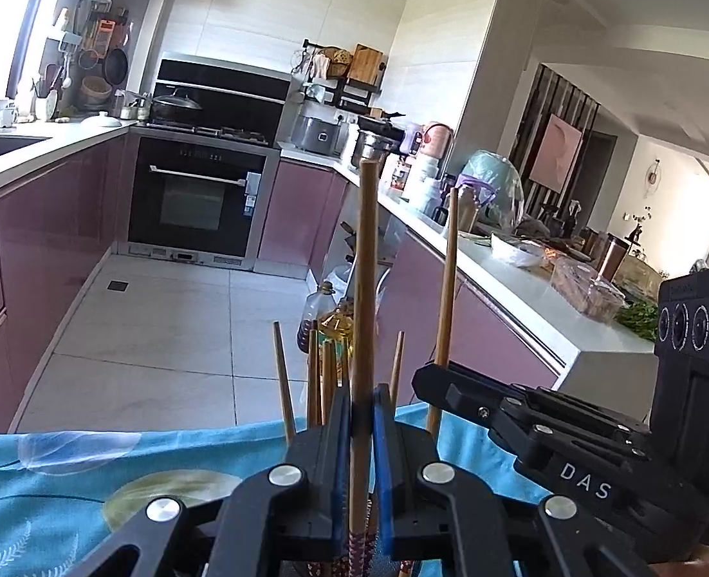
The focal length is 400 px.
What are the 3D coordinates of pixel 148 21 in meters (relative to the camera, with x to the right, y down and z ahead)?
(-1.380, -1.796, 1.943)

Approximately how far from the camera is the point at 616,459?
117 mm

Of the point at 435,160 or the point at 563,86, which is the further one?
the point at 563,86

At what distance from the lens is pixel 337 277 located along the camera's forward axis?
6.855ft

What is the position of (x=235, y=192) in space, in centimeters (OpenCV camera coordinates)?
(-69.9, -56.6, 220.9)

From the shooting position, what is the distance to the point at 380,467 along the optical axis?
8.5 cm

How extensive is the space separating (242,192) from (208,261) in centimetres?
48.4

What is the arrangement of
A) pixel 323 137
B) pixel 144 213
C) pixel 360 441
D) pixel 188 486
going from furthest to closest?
pixel 323 137 → pixel 144 213 → pixel 188 486 → pixel 360 441

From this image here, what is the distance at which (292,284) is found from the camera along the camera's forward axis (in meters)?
2.512

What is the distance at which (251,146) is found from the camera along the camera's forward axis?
2.119 m

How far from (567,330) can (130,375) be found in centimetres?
148.0

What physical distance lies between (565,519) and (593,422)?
0.435 feet

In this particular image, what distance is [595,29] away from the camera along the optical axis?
78.76 inches

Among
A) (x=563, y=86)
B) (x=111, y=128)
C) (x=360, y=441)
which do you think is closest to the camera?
(x=360, y=441)

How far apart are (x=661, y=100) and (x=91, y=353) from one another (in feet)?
15.293

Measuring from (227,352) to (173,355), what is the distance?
9.92 inches

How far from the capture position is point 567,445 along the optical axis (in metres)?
0.118

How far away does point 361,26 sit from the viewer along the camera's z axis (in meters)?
2.435

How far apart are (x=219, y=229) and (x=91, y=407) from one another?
141.1 centimetres

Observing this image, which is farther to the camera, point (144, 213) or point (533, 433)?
point (144, 213)

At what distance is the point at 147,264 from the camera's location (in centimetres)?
216.6

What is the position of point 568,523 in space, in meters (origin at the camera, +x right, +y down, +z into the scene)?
(0.042, 0.045, 0.059)

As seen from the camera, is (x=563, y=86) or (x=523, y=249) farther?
(x=563, y=86)
